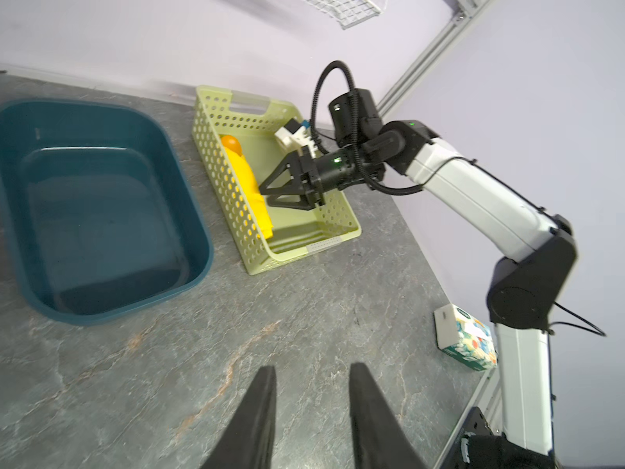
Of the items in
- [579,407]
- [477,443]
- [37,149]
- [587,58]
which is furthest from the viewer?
[579,407]

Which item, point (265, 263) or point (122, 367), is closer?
point (122, 367)

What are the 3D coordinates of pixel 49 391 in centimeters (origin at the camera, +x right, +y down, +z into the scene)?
(-24.0, 13.4, 23.8)

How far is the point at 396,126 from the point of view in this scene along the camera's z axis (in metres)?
0.372

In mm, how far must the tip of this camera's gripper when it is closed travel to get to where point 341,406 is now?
25

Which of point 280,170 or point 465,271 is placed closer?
point 280,170

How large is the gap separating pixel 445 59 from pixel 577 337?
706 mm

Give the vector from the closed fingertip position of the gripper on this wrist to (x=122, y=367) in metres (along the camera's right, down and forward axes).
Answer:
(-0.197, 0.081, 0.179)

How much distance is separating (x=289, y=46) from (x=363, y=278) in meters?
0.468

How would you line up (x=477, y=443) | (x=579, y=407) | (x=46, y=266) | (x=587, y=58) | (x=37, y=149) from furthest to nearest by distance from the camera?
(x=579, y=407) > (x=587, y=58) > (x=477, y=443) > (x=37, y=149) > (x=46, y=266)

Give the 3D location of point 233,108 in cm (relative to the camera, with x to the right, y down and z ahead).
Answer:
(-14.7, -21.9, 48.4)

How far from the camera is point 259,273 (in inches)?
16.43

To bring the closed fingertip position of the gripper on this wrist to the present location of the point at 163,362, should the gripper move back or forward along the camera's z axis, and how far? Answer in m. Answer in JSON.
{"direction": "forward", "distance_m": 0.202}

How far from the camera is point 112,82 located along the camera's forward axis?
432 millimetres

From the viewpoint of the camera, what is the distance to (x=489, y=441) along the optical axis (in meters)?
0.462

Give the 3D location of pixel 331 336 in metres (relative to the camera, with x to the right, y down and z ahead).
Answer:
(0.031, 0.159, 0.444)

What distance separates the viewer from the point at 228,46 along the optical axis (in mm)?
472

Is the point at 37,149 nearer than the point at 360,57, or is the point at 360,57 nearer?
the point at 37,149

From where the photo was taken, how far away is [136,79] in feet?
1.466

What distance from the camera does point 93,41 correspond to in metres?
0.377

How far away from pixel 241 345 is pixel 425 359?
1.296 ft

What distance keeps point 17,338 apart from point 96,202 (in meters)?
0.153

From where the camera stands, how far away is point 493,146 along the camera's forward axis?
0.657 m

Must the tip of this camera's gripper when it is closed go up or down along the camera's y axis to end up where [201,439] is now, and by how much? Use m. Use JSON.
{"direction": "down", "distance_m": 0.158}

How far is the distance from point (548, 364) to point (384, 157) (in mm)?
343

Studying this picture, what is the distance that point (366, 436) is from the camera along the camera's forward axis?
0.064m

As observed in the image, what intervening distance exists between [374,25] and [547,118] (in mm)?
426
